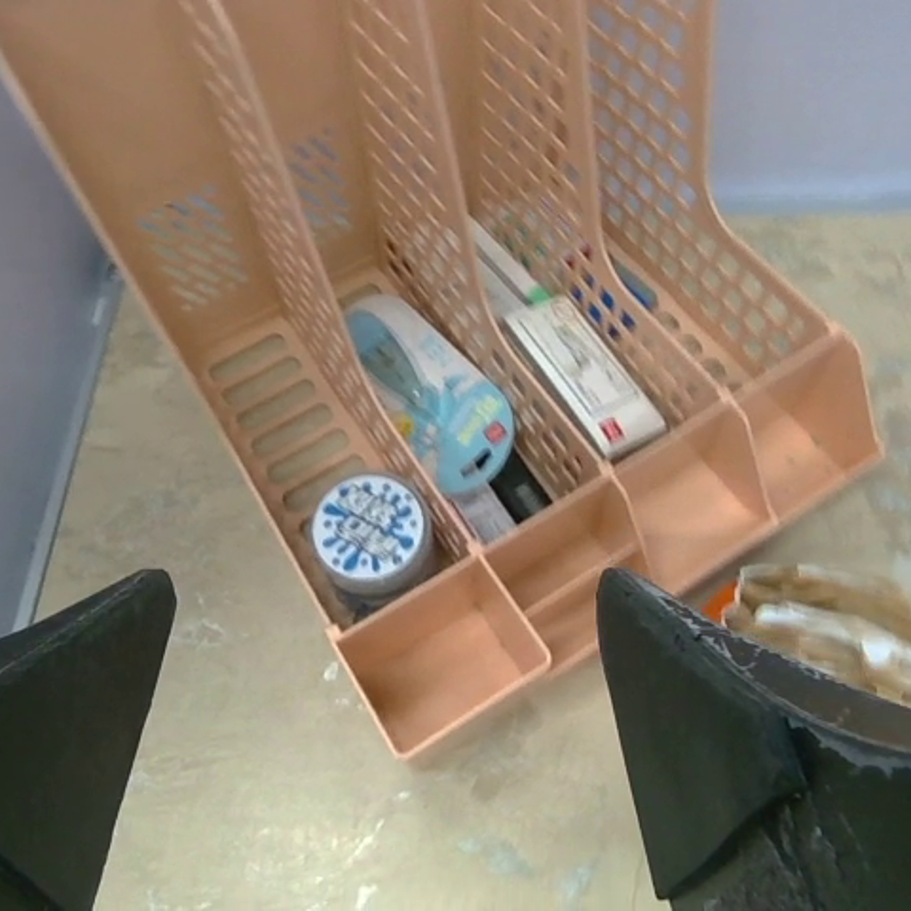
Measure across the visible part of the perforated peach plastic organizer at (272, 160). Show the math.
Real size ~ 37.2 cm
Edge pixels: (194, 377), (707, 81)
Size in pixels = sqrt((707 - 194)**2 + (377 - 81)**2) = 592 px
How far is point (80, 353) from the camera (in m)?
0.55
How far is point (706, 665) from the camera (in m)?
0.10
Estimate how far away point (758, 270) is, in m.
0.44
